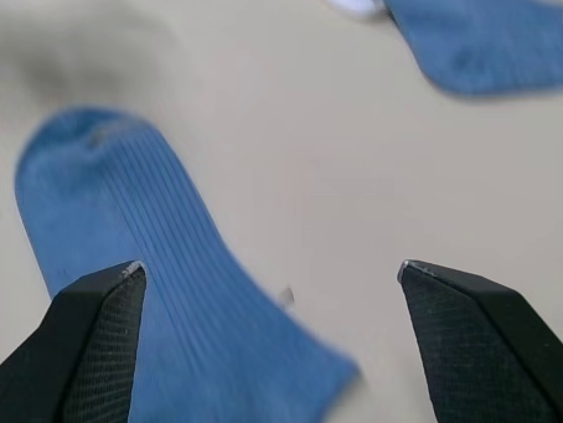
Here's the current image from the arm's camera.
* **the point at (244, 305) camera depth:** 0.180 m
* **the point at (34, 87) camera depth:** 0.280 m
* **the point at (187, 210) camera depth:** 0.209 m
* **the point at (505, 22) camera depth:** 0.265 m
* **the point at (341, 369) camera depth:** 0.167 m
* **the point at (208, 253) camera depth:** 0.195 m
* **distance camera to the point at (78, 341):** 0.065 m
